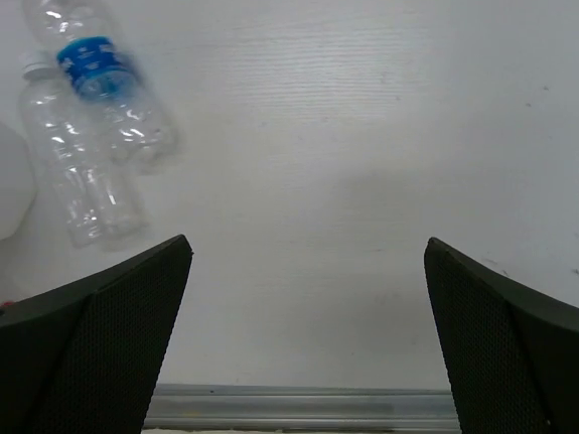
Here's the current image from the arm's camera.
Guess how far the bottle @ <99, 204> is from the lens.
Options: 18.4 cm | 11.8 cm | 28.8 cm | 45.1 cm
45.1 cm
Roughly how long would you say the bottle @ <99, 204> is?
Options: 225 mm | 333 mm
225 mm
